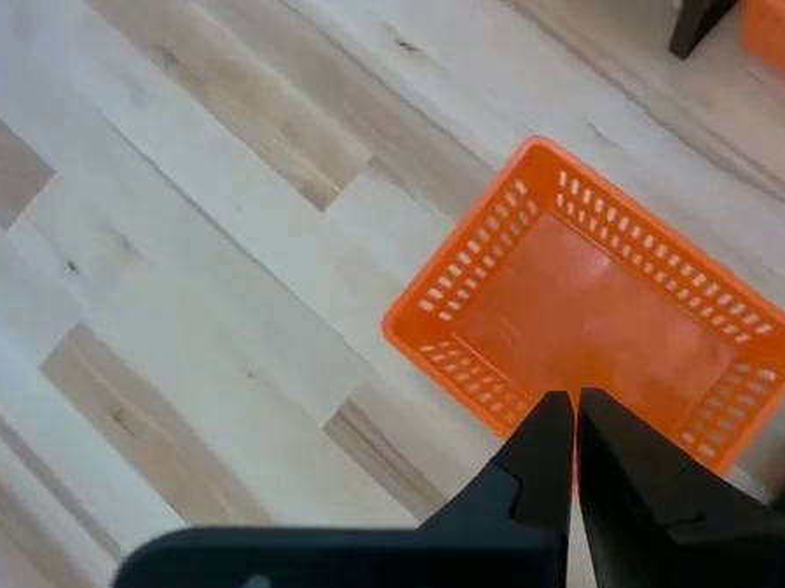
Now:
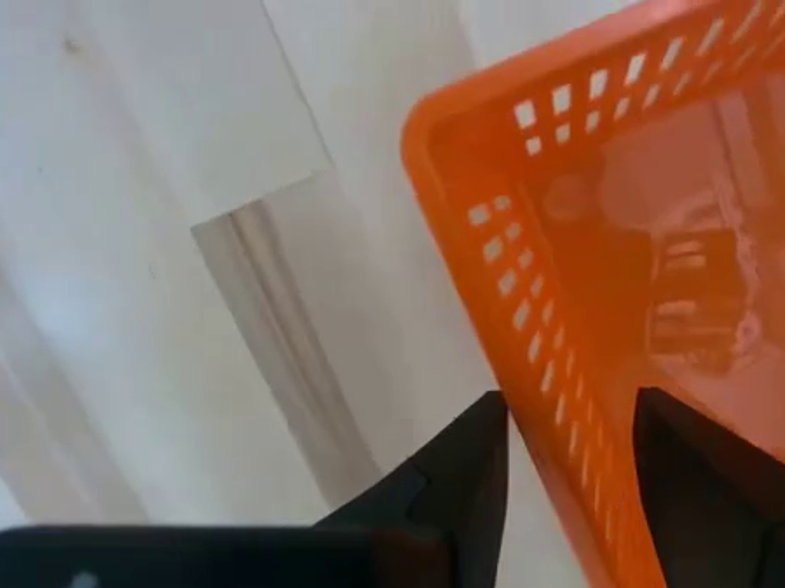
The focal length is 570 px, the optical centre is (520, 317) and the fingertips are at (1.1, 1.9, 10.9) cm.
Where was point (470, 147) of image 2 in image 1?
[414, 328]
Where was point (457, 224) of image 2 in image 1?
[430, 364]
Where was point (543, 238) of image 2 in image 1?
[476, 347]
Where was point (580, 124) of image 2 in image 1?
[458, 291]
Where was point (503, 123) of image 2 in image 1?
[420, 312]
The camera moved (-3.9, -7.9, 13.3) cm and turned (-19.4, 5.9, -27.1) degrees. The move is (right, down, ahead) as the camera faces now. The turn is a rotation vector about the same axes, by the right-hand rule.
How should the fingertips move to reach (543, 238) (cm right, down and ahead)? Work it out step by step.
Match in image 1: (476, 347)
Lens distortion: small
Corrected for the turn = (476, 347) rotated by (19.4, -5.9, 27.1) degrees = (452, 116)
Disparity in y = 116 - 238 = -122 px
Pixels from centre = 116 - 317 = -201 px
Depth = (focal length * move down - pixels from centre * move ahead) / disparity = (570 * (-7.9) - (-201) * 13.3) / (-122) = (-4503 - (-2673.3)) / (-122) = -1829.7 / (-122) = 15.0 cm
Right of the camera = (x - centre x) * depth / focal length = (543 - 520) * 15.0 / 570 = 0.6 cm
Down from the camera = (y - centre y) * depth / focal length = (238 - 317) * 15.0 / 570 = -2.1 cm
From the fingertips = (right, down, depth) - fingertips = (0.6, -2.1, 15.0) - (1.1, 1.9, 10.9) = (-0.5, -4.0, 4.1) cm
Between the fingers? no
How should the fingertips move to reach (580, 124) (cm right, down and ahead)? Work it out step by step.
Match in image 1: (458, 291)
Lens distortion: small
Corrected for the turn = (458, 291) rotated by (19.4, -5.9, 27.1) degrees = (461, 48)
Disparity in x = 461 - 580 = -119 px
Pixels from centre = 461 - 520 = -59 px
Depth = (focal length * move right - pixels from centre * move ahead) / disparity = (570 * (-3.9) - (-59) * 13.3) / (-119) = (-2223 - (-784.7)) / (-119) = -1438.3 / (-119) = 12.1 cm
Right of the camera = (x - centre x) * depth / focal length = (580 - 520) * 12.1 / 570 = 1.3 cm
Down from the camera = (y - centre y) * depth / focal length = (124 - 317) * 12.1 / 570 = -4.1 cm
From the fingertips = (right, down, depth) - fingertips = (1.3, -4.1, 12.1) - (1.1, 1.9, 10.9) = (0.2, -6.0, 1.2) cm
Between the fingers? no
